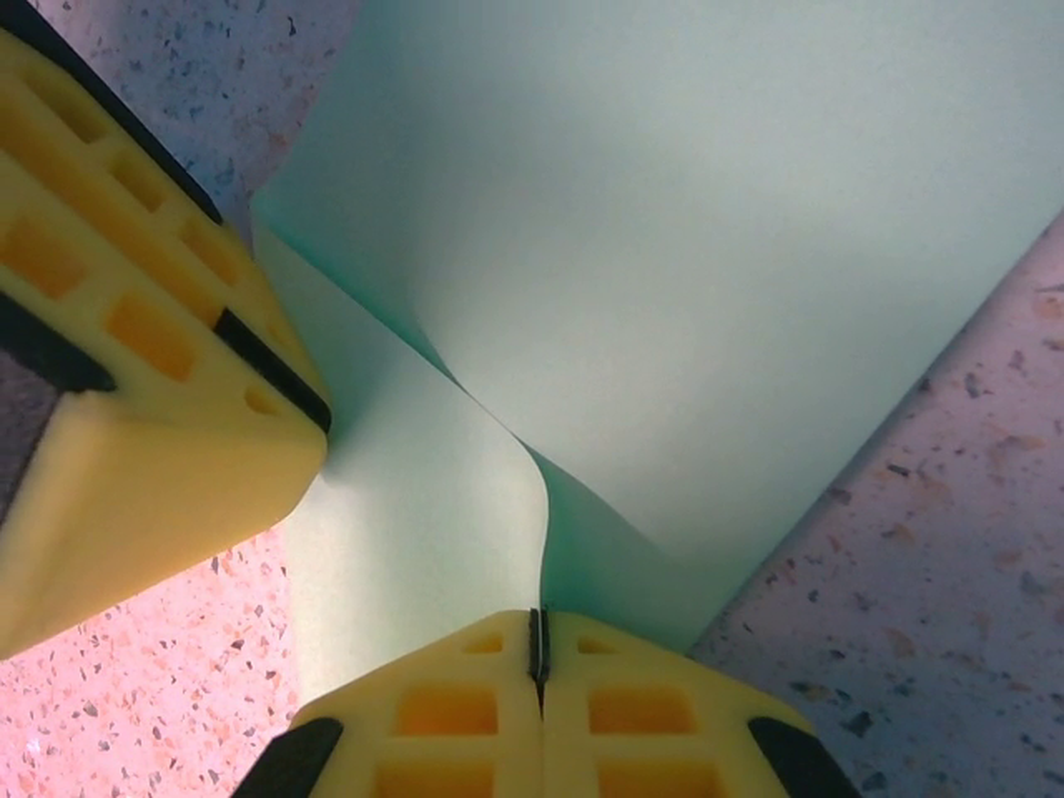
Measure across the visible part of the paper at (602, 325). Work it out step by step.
Real span ≈ 9.6 cm
Edge pixels: (298, 325), (963, 325)
Span in pixels = 963 - 298 = 665 px
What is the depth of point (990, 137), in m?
0.07
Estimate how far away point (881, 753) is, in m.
0.08
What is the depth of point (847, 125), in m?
0.08
